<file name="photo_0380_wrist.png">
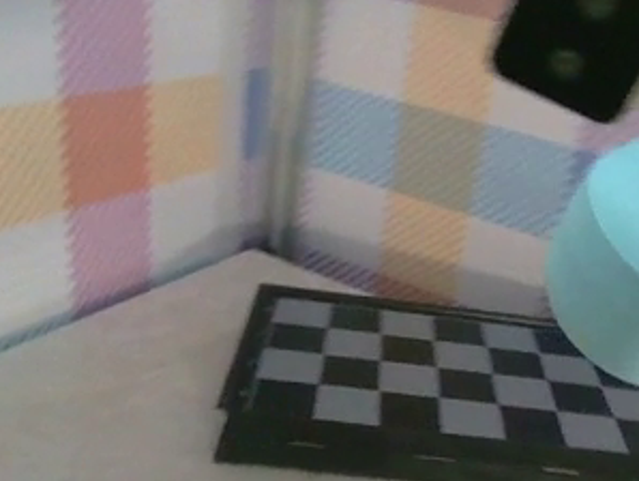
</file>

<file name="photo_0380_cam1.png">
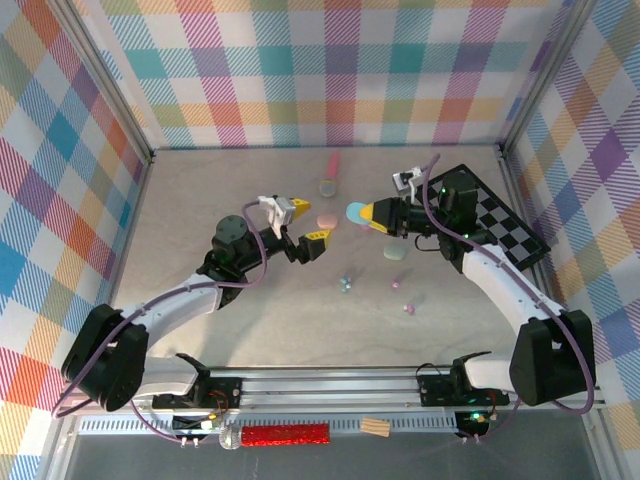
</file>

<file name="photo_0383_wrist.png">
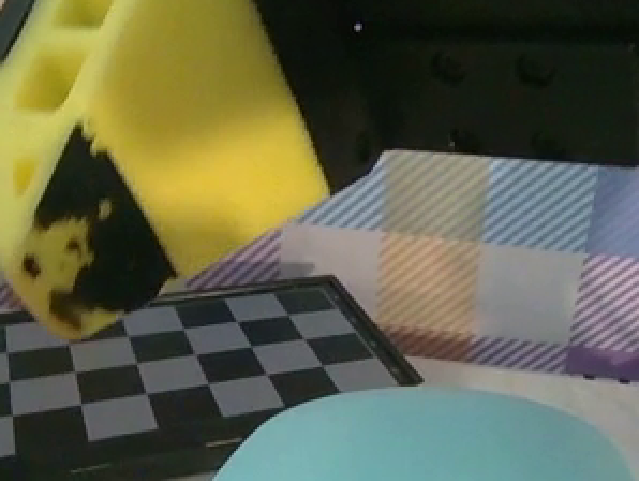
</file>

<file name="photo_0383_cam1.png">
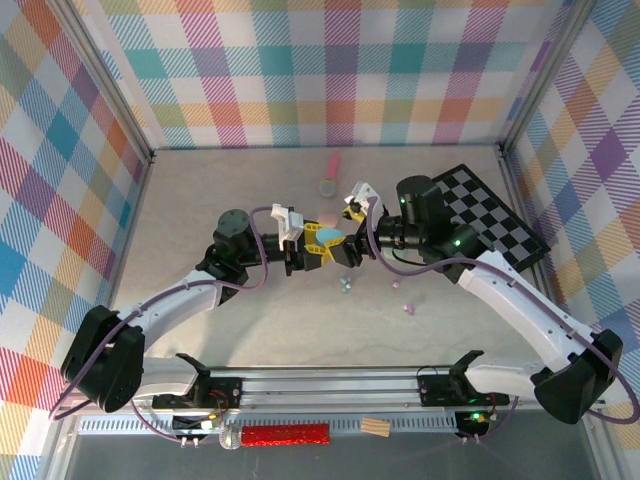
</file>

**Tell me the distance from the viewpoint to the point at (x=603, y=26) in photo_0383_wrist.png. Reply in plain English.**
The distance from the camera to the point at (x=603, y=26) in photo_0383_wrist.png is 12.9 centimeters.

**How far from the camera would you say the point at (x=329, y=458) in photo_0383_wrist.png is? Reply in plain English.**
In camera coordinates, the point at (x=329, y=458) in photo_0383_wrist.png has a depth of 7.6 centimeters.

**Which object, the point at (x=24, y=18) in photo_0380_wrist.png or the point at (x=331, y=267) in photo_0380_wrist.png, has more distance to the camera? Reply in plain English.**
Comparing how far the point at (x=24, y=18) in photo_0380_wrist.png and the point at (x=331, y=267) in photo_0380_wrist.png are from the camera, the farther is the point at (x=331, y=267) in photo_0380_wrist.png.

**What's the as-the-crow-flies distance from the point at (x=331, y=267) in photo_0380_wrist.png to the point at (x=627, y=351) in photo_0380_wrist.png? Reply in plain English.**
The point at (x=627, y=351) in photo_0380_wrist.png lies at a distance from the point at (x=331, y=267) in photo_0380_wrist.png of about 77.6 centimeters.

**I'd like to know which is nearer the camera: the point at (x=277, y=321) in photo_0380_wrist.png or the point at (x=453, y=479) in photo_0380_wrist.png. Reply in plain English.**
Measured from the camera, the closer of the point at (x=277, y=321) in photo_0380_wrist.png and the point at (x=453, y=479) in photo_0380_wrist.png is the point at (x=453, y=479) in photo_0380_wrist.png.

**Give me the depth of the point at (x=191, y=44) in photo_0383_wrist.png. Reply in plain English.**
The point at (x=191, y=44) in photo_0383_wrist.png appears at a camera distance of 12.0 centimeters.

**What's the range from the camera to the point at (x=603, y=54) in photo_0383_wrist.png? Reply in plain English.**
The point at (x=603, y=54) in photo_0383_wrist.png lies at roughly 12.9 centimeters from the camera.

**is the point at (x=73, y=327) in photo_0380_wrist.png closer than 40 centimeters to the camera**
No

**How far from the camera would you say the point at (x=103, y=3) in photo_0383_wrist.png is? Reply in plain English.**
The point at (x=103, y=3) in photo_0383_wrist.png is at a depth of 11.8 centimeters.

